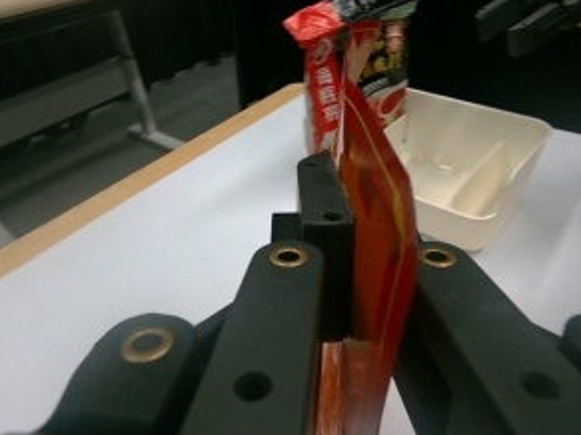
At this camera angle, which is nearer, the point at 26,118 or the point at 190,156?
the point at 190,156

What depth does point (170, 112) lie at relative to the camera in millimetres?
2232

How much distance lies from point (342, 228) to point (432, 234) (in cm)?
36.6

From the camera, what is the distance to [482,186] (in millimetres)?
472

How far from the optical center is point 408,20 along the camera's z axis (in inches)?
18.11

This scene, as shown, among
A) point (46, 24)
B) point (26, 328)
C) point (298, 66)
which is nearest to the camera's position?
point (26, 328)

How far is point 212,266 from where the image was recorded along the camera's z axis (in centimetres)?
44.2

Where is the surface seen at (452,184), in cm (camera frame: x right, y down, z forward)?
(19.3, -3.9, 50.6)

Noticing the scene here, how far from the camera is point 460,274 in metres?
0.072

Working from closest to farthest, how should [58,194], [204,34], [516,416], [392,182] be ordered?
1. [516,416]
2. [392,182]
3. [58,194]
4. [204,34]

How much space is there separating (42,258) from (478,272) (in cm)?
50.1

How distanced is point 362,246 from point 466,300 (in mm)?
23

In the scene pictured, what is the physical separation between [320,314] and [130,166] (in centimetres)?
195.5

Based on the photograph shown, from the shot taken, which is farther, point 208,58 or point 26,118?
point 208,58

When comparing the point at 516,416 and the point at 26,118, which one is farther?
the point at 26,118

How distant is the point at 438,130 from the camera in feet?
1.672

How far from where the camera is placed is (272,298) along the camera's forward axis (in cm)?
6.8

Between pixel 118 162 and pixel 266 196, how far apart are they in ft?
5.202

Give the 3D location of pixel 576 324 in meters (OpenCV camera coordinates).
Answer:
(0.040, 0.015, 0.059)

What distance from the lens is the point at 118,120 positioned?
2.242 metres

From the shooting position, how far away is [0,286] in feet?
1.461

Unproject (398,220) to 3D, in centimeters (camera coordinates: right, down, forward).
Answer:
(1.7, 0.0, 6.6)

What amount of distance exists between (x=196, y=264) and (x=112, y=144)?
181.5cm
